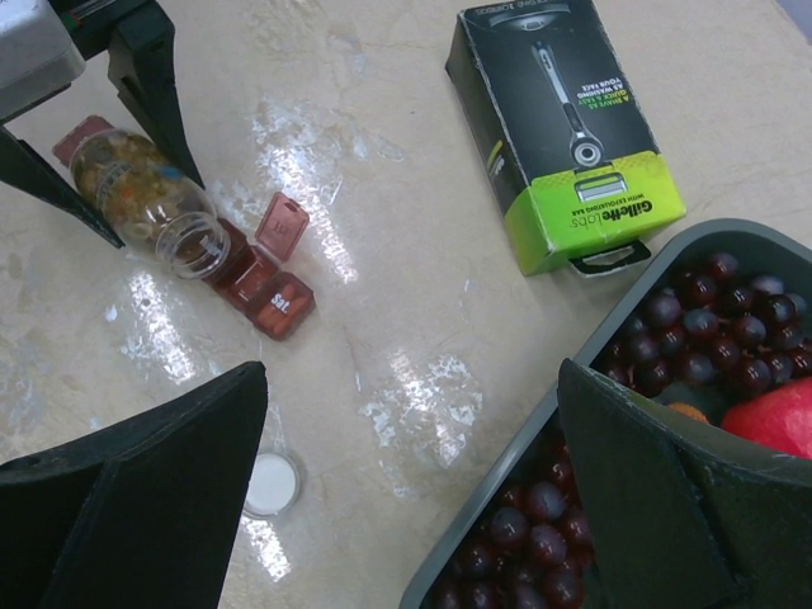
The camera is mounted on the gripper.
Question: Suppose the image is mirrored so that its top and bottom trade places. Is the lid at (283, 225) then on the left or right side? Answer in JSON.
Answer: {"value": "left"}

Question: Quick one, camera's view: which side of the lid is closer to the gripper, right or left? Answer in JSON.
Answer: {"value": "right"}

